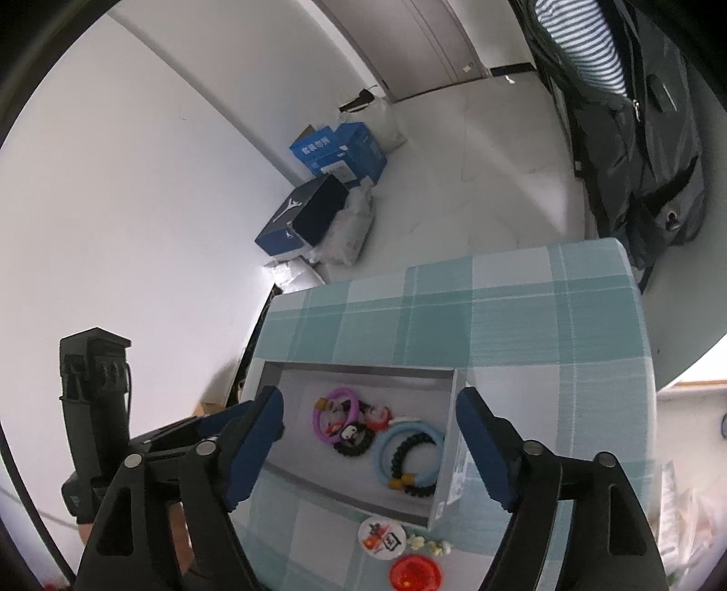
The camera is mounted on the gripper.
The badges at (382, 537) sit 16.9 cm from the camera.
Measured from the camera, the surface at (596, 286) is 17.2 cm away.
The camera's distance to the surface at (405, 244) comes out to 94.5 cm.
